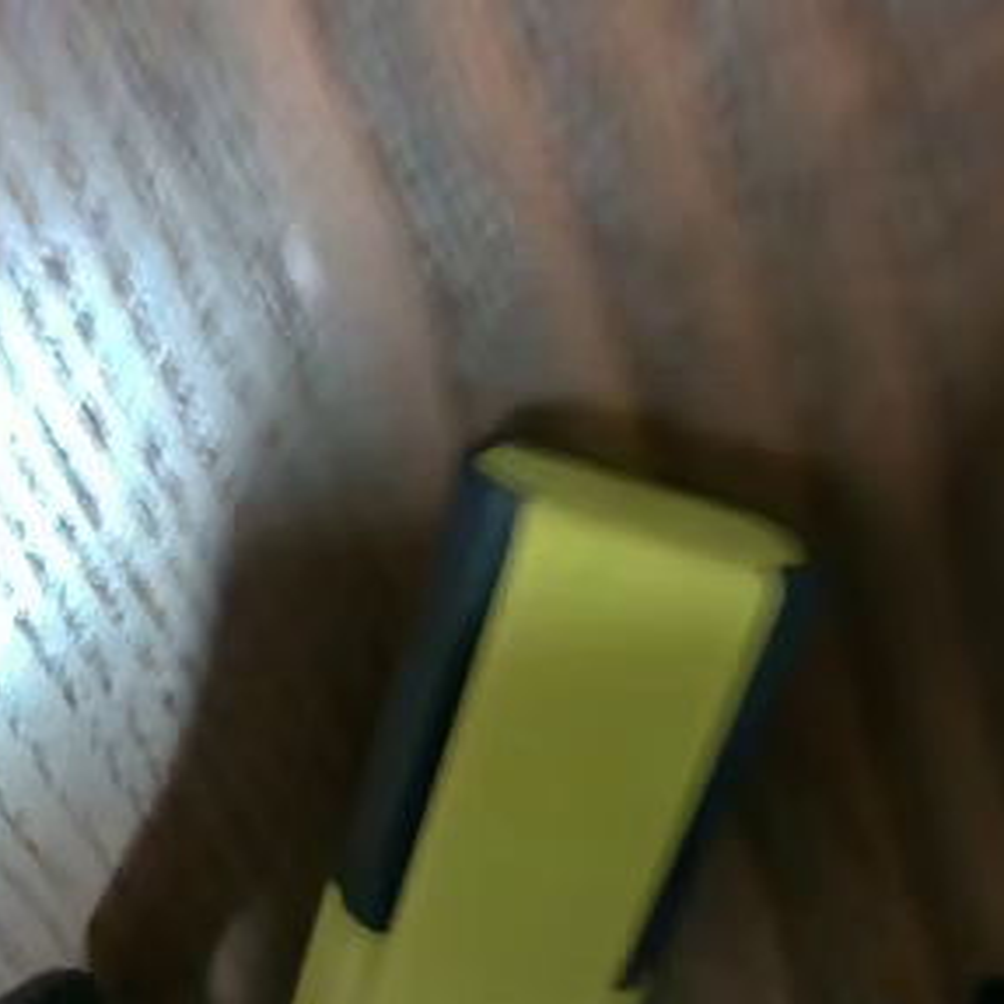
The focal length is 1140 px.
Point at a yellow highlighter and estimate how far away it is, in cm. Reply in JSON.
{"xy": [620, 599], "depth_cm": 6.9}
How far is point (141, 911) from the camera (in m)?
0.095
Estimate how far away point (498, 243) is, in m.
0.073
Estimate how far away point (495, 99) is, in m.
0.070
